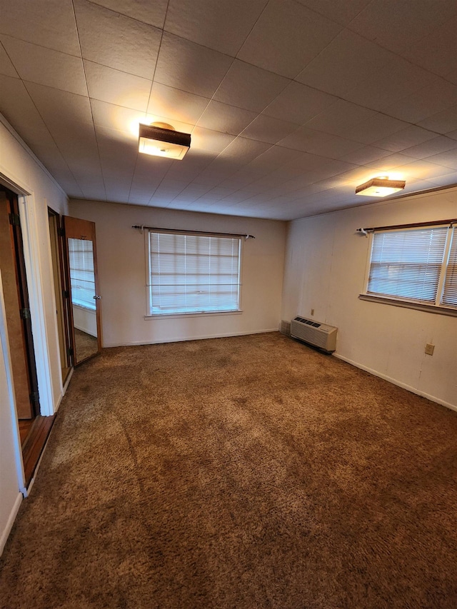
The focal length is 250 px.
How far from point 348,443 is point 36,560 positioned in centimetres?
225

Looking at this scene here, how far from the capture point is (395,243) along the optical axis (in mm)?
3391

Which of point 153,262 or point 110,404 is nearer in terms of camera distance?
point 110,404

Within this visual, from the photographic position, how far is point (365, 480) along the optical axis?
6.03ft

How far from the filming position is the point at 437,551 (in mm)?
1393

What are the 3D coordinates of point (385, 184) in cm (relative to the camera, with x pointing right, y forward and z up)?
(154, 246, 118)

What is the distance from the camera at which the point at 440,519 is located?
5.16 ft

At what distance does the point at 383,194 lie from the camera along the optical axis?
2713mm

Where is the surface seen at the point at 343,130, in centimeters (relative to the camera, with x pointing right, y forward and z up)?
(77, 168, 117)

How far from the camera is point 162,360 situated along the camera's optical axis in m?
3.90

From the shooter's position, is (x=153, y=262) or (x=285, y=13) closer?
(x=285, y=13)

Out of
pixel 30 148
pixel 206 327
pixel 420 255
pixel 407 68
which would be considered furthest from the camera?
pixel 206 327

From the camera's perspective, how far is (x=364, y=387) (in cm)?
328

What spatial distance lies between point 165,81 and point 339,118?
1.05 meters

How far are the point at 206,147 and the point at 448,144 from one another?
1.80 m

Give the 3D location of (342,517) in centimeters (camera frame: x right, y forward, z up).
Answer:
(71, 156, -133)

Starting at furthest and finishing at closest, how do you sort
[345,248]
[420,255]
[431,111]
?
[345,248], [420,255], [431,111]

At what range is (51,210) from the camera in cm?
292

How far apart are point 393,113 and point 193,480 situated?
2702 mm

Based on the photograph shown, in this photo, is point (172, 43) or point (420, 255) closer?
point (172, 43)

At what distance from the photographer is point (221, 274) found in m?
5.10

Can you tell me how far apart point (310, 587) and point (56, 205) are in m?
4.05

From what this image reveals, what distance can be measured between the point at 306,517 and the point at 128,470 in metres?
1.27
